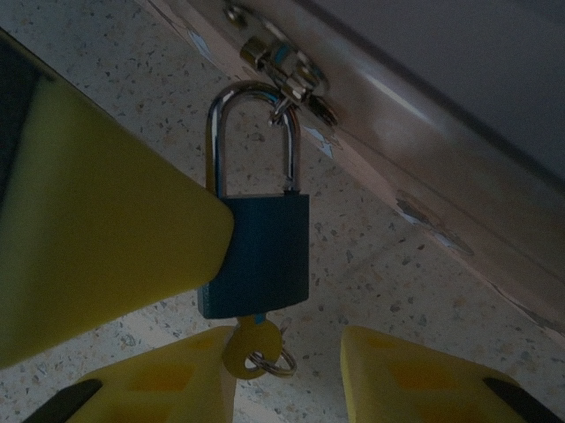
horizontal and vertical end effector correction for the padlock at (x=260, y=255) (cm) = left by 0.6, up by 3.3
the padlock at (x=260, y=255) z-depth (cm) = 7.1
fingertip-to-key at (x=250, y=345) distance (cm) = 1.8
